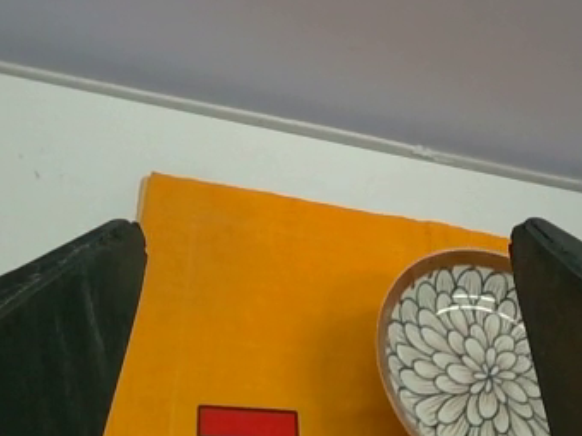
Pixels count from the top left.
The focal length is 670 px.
**How far does the hand have to reach forward to get level with the plate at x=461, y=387?**
About 11.1cm.

**How far must I translate sideways so my jaws align with the plate?**
9.2cm to the right.

